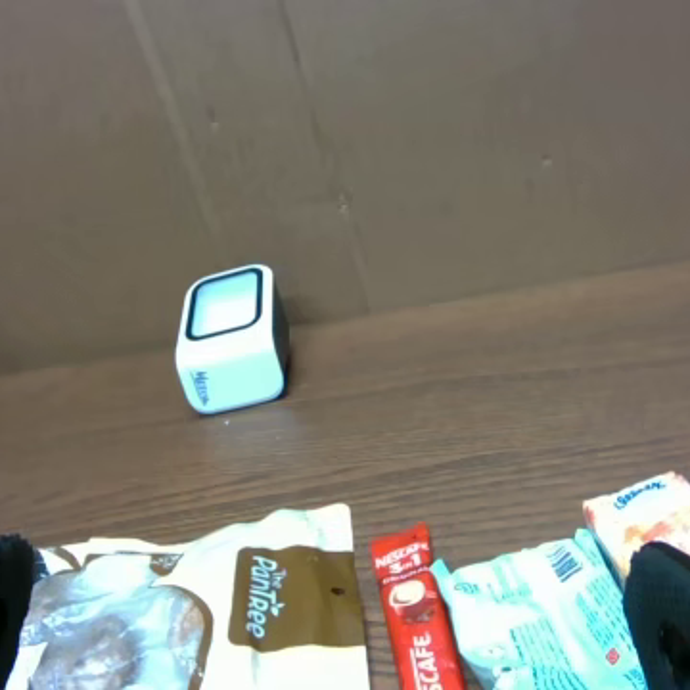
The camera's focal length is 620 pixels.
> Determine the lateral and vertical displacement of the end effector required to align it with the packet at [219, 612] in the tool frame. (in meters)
0.057 m to the left, then 0.178 m down
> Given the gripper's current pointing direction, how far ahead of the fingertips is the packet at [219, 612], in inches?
About 6.0 in
